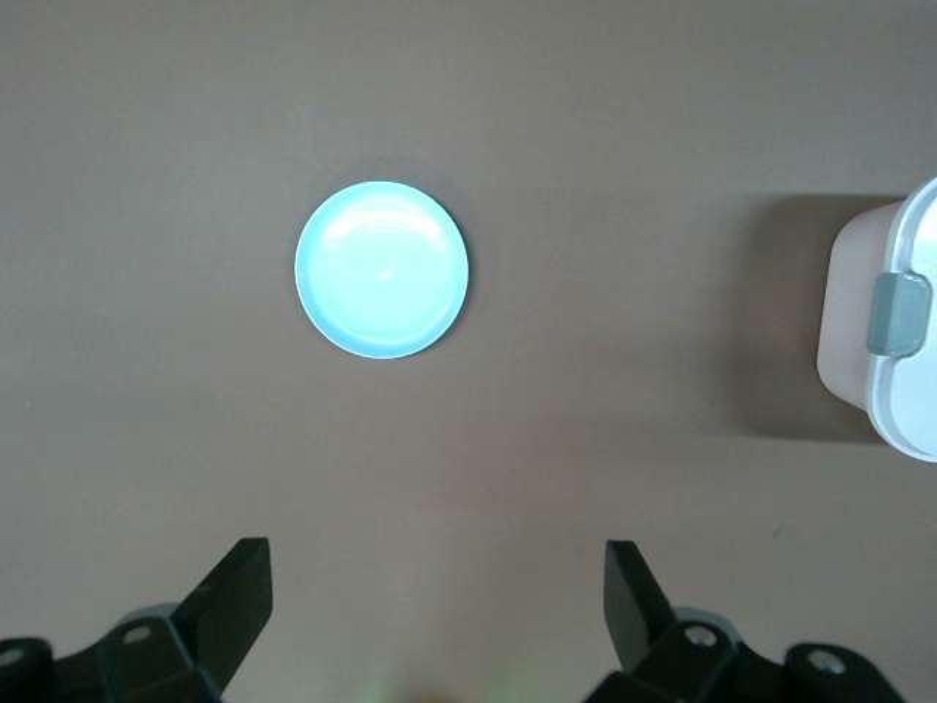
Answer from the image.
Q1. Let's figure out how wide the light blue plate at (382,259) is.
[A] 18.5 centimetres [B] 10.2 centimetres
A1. [A]

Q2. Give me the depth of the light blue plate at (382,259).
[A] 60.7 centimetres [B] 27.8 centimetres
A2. [A]

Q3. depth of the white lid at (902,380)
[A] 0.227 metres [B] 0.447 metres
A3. [B]

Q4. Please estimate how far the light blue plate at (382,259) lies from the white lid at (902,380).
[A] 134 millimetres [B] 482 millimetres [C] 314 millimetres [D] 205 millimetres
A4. [B]

